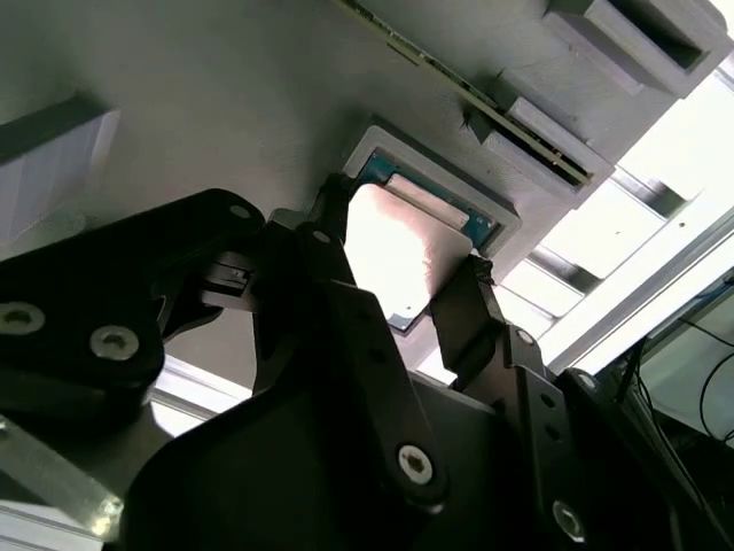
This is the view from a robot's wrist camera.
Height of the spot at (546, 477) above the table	10cm.
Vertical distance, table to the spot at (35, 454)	11cm.
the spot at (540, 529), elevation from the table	11cm.
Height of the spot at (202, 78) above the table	0cm.
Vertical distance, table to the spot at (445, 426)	9cm.
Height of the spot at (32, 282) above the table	9cm.
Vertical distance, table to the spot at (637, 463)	9cm.
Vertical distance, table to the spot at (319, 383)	9cm.
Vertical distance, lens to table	14cm.
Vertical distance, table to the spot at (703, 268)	0cm.
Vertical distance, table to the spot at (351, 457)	10cm.
